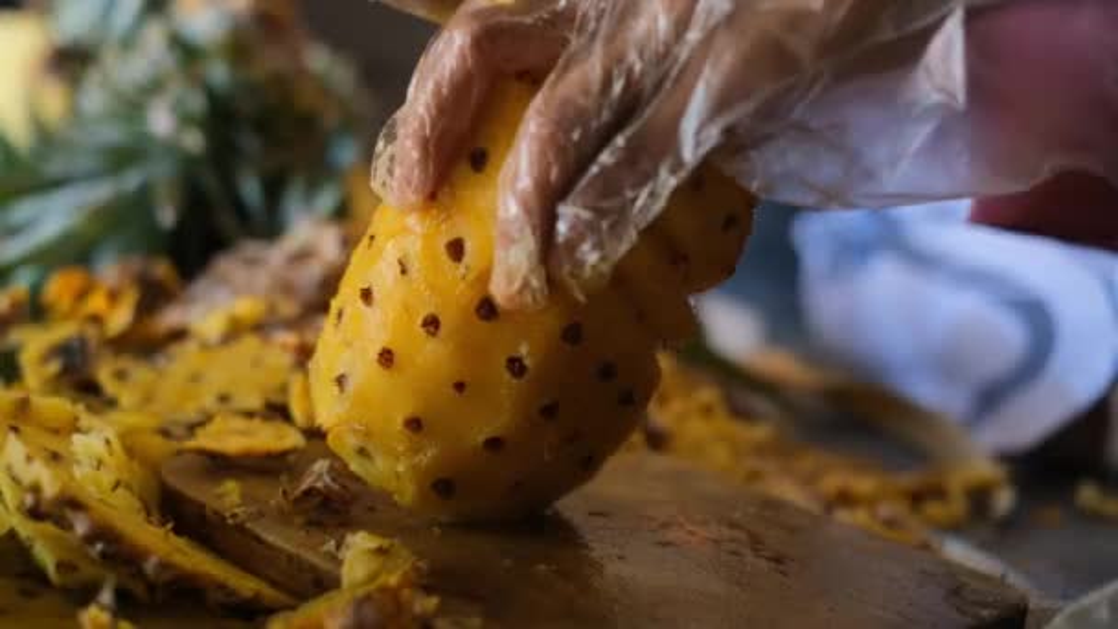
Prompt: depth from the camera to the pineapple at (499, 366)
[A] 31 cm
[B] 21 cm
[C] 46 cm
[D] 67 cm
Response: [D]

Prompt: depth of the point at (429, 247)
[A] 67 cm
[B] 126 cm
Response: [A]

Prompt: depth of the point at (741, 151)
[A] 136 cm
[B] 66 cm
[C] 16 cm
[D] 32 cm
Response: [B]

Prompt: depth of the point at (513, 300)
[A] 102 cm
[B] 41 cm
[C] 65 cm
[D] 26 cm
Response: [C]

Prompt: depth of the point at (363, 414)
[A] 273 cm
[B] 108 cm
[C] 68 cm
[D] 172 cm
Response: [C]

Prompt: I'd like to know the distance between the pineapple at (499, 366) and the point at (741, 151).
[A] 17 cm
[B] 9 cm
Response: [B]

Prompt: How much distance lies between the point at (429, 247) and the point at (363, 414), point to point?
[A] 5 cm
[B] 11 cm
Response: [A]

